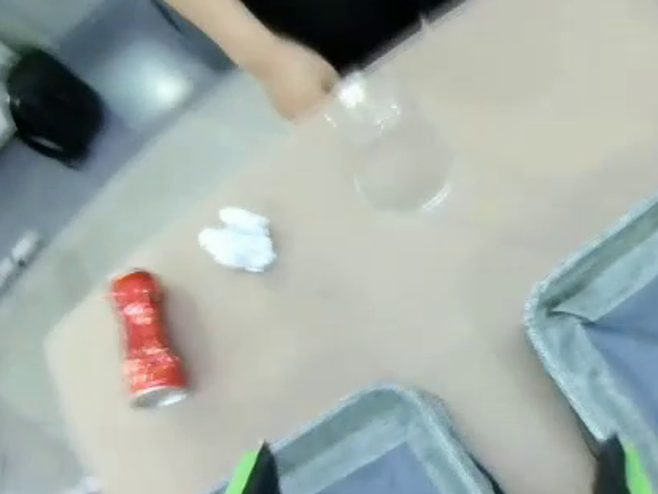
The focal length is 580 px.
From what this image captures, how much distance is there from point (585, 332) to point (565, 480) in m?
0.110

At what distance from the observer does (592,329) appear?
0.385 metres

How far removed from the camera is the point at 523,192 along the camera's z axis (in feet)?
1.476

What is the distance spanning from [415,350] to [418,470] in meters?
0.095

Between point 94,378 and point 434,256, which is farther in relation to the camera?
point 94,378

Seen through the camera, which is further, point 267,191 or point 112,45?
point 112,45

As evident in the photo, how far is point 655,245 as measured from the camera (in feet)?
1.241

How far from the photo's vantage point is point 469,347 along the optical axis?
1.410ft

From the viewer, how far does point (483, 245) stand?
45.0 centimetres

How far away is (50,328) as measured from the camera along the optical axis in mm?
1924

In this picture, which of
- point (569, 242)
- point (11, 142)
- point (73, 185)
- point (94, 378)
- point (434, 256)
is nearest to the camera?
point (569, 242)

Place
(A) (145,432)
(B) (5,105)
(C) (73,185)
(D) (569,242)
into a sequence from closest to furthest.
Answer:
(D) (569,242)
(A) (145,432)
(B) (5,105)
(C) (73,185)

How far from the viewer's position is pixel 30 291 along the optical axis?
2038 millimetres

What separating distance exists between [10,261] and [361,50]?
6.430ft

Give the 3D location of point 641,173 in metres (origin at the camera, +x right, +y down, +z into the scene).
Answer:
(0.247, -0.064, 0.414)

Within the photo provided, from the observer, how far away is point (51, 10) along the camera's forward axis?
212.9 centimetres

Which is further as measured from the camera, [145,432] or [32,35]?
[32,35]

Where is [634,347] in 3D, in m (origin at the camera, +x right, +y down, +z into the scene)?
(0.219, 0.070, 0.371)

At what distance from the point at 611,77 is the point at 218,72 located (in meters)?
1.646

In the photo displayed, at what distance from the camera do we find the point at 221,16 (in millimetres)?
585

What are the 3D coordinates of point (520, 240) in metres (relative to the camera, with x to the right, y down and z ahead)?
(0.150, -0.007, 0.439)

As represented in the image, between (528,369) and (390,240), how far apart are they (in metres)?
0.157

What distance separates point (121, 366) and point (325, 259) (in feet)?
0.803
